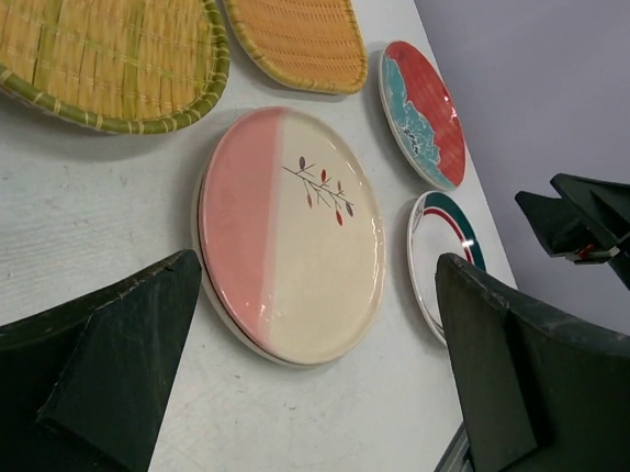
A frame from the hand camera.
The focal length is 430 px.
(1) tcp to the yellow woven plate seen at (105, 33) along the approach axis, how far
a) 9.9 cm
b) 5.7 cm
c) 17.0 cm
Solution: c)
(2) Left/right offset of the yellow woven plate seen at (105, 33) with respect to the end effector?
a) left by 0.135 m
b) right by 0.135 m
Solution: a)
